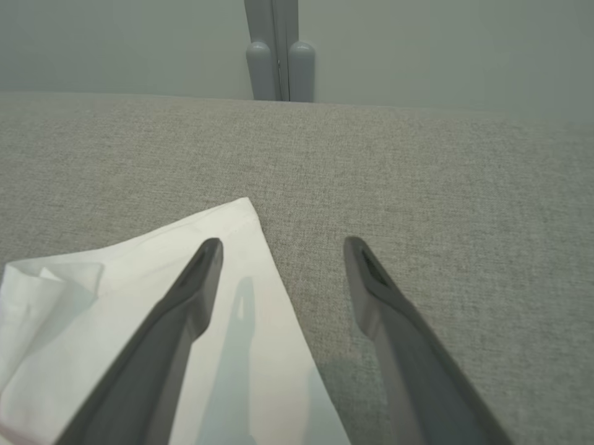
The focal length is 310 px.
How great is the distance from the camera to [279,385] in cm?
11.3

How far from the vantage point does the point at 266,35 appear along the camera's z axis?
1.373 feet

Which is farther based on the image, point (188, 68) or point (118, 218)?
point (188, 68)

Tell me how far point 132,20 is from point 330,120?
40.6 cm

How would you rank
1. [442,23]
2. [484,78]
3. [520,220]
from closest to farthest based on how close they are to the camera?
[520,220], [442,23], [484,78]

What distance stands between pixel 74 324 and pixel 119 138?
109 millimetres

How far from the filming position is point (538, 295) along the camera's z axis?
136 millimetres

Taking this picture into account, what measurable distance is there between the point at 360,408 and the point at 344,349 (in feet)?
0.07

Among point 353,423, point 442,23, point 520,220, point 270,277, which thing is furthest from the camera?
point 442,23

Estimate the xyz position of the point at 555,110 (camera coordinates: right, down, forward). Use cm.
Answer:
(37.5, -16.3, 46.2)

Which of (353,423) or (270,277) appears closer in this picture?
(353,423)

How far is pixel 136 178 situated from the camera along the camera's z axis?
0.518ft

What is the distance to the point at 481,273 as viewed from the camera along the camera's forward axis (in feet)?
0.46

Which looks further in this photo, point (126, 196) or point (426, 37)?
point (426, 37)

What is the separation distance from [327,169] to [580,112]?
1.668 ft

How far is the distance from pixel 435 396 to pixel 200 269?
0.204ft

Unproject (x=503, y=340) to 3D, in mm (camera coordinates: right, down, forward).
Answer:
(81, 46, 126)

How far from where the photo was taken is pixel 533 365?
0.12 meters

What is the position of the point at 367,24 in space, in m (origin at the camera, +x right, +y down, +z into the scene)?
(0.091, -0.254, 0.394)

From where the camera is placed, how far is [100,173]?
159mm

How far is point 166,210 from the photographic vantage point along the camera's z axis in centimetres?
14.8

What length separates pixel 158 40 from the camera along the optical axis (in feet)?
1.43
